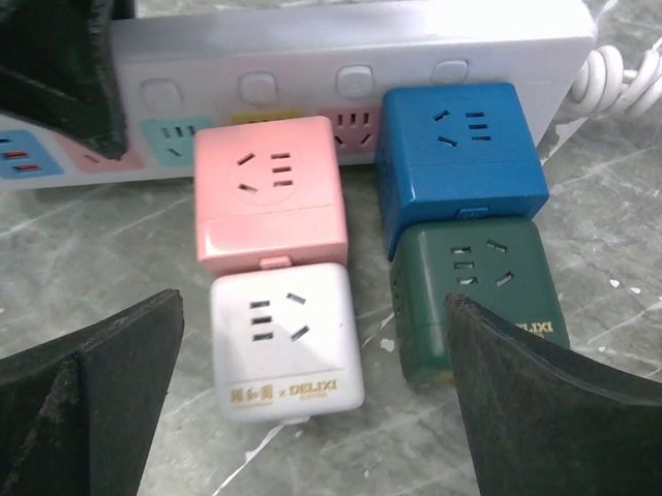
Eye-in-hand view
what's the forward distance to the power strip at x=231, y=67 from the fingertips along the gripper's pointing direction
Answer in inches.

That'd be 3.6 in.

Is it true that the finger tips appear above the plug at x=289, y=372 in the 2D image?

Yes.

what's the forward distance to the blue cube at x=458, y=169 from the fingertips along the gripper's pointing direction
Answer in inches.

That'd be 2.2 in.

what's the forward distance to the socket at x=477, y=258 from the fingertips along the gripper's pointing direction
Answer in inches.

That'd be 1.0 in.

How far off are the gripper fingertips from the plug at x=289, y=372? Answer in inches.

The plug at x=289, y=372 is 1.4 in away.

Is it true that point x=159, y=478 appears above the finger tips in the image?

No.

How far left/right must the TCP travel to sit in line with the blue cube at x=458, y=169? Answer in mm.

Around 57 mm to the right.

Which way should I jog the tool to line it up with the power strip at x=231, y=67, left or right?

Hmm, left.

